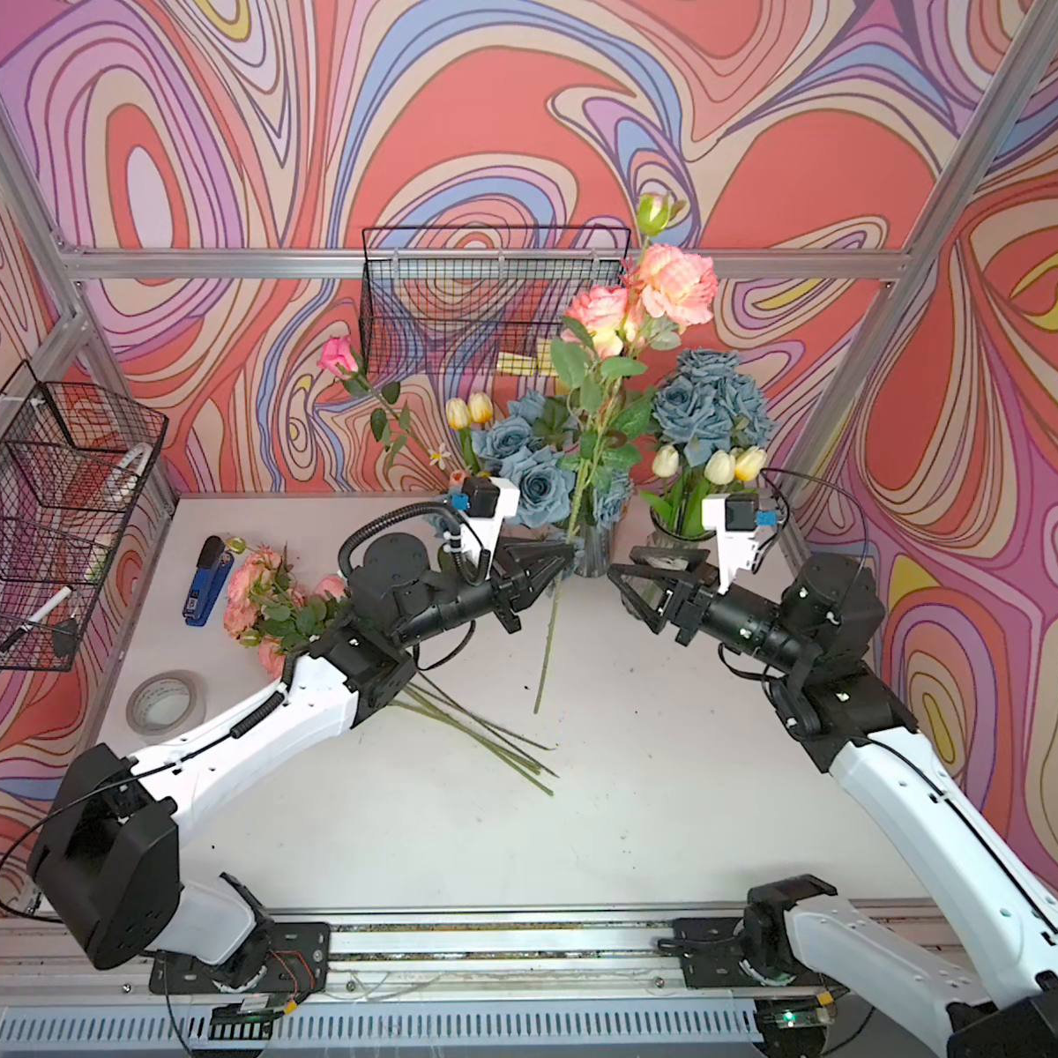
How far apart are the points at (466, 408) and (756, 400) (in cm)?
37.9
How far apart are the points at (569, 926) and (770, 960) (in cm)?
21.9
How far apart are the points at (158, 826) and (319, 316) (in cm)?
79.2
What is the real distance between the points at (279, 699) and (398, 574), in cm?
13.9
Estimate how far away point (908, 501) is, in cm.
93.3
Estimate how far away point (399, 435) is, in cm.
89.1
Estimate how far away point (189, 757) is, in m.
0.460
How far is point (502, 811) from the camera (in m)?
0.871
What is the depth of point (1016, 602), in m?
0.765
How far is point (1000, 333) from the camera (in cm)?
78.4
